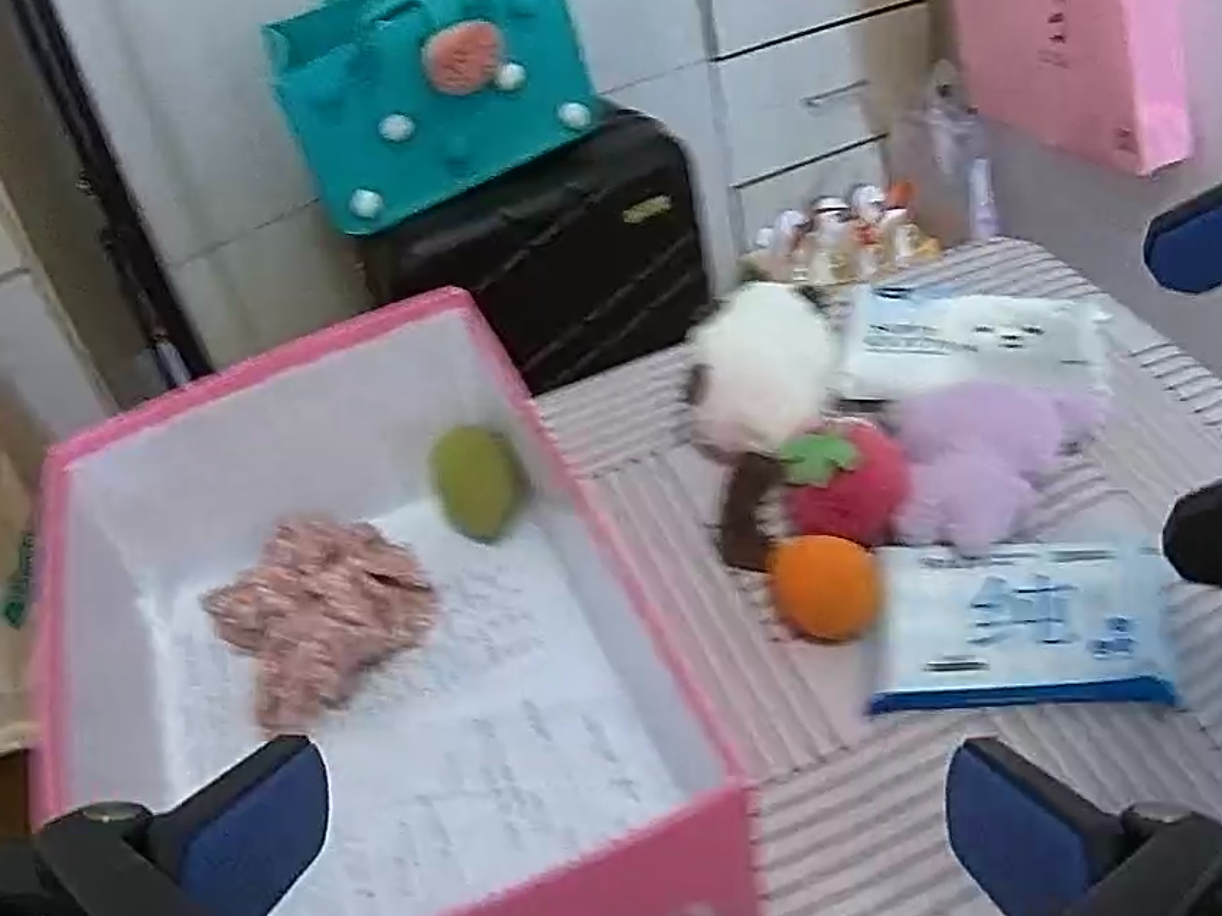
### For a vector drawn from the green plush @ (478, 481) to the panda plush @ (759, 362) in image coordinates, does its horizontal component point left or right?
Right.

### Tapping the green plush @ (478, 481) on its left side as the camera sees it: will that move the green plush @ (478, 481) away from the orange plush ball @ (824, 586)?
No.

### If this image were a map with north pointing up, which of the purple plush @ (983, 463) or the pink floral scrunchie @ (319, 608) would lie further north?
The purple plush.

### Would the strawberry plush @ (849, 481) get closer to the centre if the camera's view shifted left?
No.

